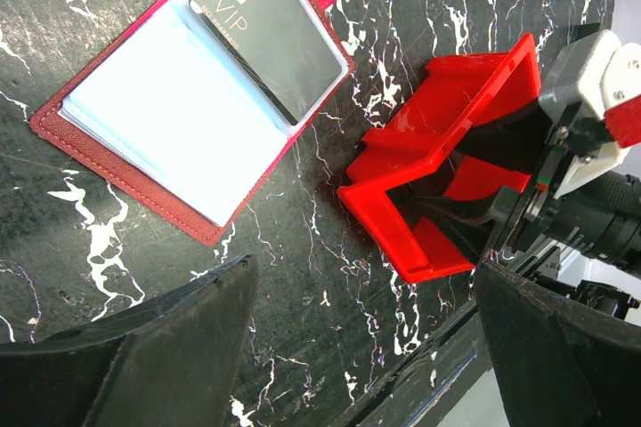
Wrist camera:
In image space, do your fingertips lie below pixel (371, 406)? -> No.
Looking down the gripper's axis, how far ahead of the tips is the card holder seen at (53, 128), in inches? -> Estimated 2.2 in.
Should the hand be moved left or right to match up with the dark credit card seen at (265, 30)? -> It's left for the dark credit card seen at (265, 30).
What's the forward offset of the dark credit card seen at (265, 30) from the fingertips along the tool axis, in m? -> About 0.137 m, forward only.
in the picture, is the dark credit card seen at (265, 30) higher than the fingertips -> Yes.
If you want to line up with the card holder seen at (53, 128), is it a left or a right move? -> Left, as far as I can tell.
